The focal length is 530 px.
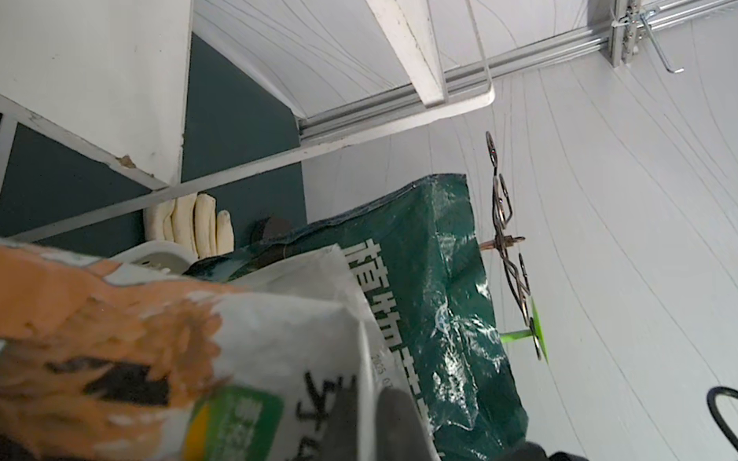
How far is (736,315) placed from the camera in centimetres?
73.7

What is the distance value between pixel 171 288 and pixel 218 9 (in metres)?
0.654

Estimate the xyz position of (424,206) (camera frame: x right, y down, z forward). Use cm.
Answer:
(3.8, -1.9, 37.3)

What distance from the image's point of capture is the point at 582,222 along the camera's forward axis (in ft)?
2.702

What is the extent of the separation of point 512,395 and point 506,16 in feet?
1.865

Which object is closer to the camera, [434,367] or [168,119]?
[168,119]

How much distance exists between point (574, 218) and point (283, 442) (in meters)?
0.801

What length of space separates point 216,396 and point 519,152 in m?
0.833

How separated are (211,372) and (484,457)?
358 millimetres

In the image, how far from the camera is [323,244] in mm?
393

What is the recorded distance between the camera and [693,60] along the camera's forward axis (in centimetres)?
79.9

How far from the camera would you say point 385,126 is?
0.274 meters

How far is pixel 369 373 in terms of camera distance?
0.328 ft

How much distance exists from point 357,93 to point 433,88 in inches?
28.13

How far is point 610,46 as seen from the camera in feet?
2.734

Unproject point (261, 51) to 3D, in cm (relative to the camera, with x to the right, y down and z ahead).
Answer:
(-16.6, -26.0, 78.1)

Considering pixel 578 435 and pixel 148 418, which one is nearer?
pixel 148 418

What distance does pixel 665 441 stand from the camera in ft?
2.453

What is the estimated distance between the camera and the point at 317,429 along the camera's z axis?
101 mm

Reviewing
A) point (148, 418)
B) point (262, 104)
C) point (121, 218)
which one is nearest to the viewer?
point (148, 418)

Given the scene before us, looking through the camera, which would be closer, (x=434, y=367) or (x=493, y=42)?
(x=434, y=367)

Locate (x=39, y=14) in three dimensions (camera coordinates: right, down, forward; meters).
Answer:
(-0.159, -0.098, 0.243)

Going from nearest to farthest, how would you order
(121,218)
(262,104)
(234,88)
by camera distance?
(121,218)
(234,88)
(262,104)
